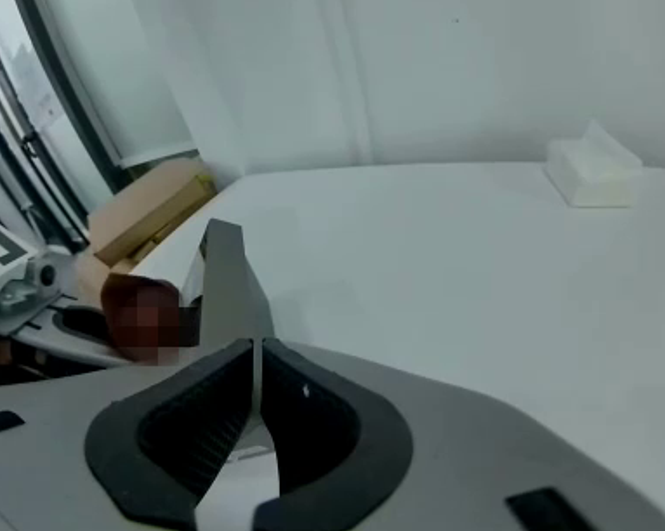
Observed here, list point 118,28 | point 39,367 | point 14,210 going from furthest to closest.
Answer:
point 14,210 → point 118,28 → point 39,367

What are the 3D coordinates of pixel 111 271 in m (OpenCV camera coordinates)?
(-0.401, 0.029, 0.380)

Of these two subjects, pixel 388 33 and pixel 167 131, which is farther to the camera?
pixel 167 131

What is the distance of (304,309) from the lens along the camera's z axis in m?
0.270

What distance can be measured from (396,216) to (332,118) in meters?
0.227

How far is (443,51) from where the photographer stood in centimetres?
32.1

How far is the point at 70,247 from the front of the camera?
5.530 ft

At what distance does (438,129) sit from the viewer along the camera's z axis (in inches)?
16.25

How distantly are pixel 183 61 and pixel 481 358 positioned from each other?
2.049ft

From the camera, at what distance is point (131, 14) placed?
0.470 metres

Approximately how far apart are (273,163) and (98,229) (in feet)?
1.329

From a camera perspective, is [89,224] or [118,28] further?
[118,28]

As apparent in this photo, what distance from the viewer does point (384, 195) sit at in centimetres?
38.5

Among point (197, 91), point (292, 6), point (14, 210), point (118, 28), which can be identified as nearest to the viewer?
point (292, 6)

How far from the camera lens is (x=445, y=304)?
0.249 m

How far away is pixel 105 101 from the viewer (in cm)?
73.7

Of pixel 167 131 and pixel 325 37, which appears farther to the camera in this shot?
pixel 167 131

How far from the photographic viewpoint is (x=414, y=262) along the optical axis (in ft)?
0.949

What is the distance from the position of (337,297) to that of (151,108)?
108.5 cm

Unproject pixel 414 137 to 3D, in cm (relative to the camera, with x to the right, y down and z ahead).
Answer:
(15.1, -21.3, 43.2)

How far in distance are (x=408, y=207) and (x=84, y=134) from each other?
1431 mm

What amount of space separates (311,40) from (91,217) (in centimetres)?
60.1

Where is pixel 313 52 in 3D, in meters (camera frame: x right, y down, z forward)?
(-0.012, -0.346, 0.349)
